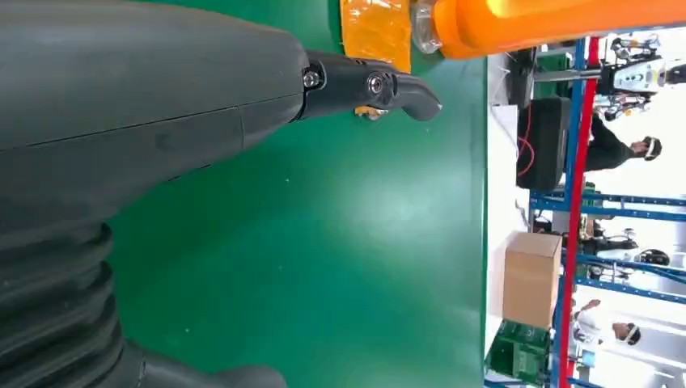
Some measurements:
the point at (555,86)-to-point at (628,84) depth gap = 98 cm
distance from the point at (555,86) to the point at (543,347) = 185 cm
larger camera distance the point at (438,56) or the point at (546,292) = the point at (546,292)
estimated depth of the point at (543,347) = 254 cm
